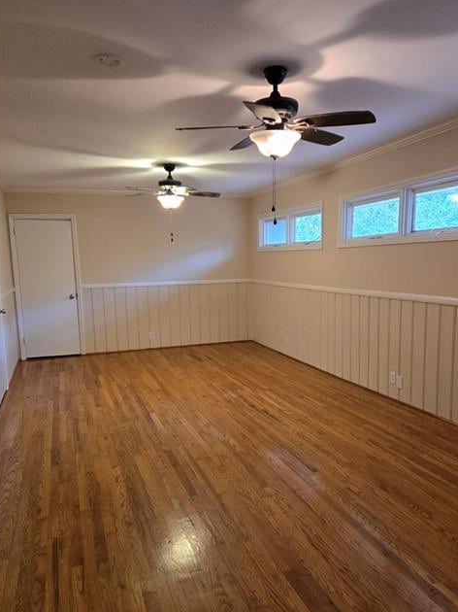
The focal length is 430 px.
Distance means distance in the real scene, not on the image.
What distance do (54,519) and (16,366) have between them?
159 inches

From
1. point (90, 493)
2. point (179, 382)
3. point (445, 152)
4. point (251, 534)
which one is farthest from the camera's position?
point (179, 382)

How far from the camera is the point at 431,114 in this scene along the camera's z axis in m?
3.17

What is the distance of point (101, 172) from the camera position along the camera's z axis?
5.07 m

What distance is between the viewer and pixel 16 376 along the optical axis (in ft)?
17.9

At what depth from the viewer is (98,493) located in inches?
104

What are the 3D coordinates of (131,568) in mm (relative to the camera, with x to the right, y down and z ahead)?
(-461, 1243, 1978)

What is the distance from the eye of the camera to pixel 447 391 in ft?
11.5

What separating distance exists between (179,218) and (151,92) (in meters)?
4.25

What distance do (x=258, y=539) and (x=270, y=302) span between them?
468 cm

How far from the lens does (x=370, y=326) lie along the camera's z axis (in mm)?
4401

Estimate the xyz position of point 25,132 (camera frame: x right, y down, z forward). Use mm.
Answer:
(-1591, -1353, 3452)

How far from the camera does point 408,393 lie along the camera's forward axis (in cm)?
391

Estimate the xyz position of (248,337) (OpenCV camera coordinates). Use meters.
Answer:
(0.35, 0.56, 7.43)

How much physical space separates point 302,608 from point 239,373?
12.0 ft

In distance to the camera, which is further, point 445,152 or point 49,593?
point 445,152

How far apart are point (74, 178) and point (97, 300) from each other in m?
1.92

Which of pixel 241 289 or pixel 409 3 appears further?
pixel 241 289

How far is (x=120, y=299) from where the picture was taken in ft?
22.1

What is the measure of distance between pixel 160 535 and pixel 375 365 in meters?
2.90

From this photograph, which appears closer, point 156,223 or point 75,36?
point 75,36

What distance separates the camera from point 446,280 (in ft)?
11.5

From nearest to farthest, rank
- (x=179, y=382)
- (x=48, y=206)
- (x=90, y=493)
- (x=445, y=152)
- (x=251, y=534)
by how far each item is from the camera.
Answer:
(x=251, y=534)
(x=90, y=493)
(x=445, y=152)
(x=179, y=382)
(x=48, y=206)
